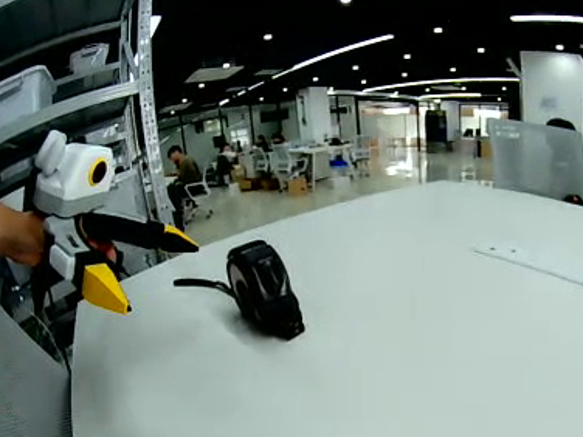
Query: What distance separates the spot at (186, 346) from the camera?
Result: The spot at (186, 346) sits about 31.9 cm away.
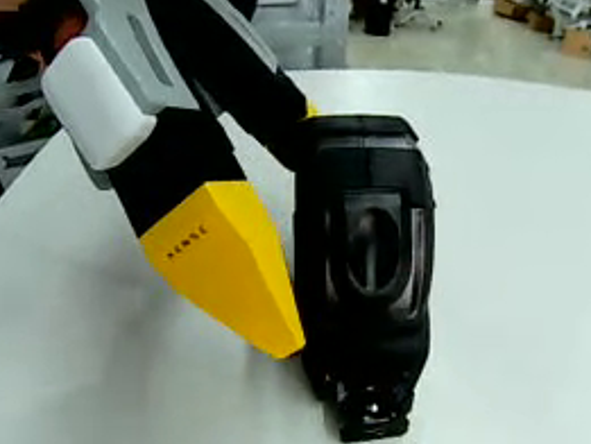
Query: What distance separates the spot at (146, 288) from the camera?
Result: The spot at (146, 288) sits about 23.0 cm away.
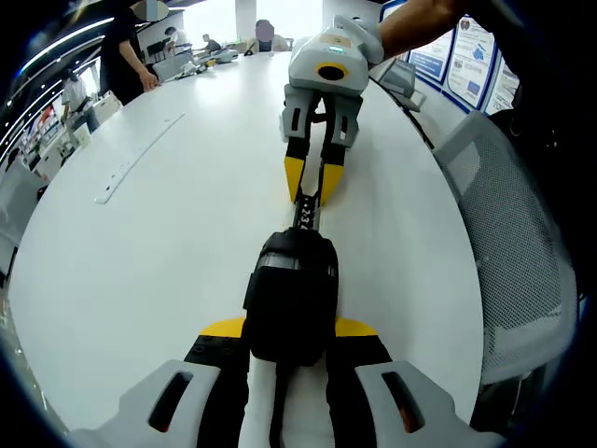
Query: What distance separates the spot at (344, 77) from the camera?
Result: The spot at (344, 77) sits about 13.4 cm away.
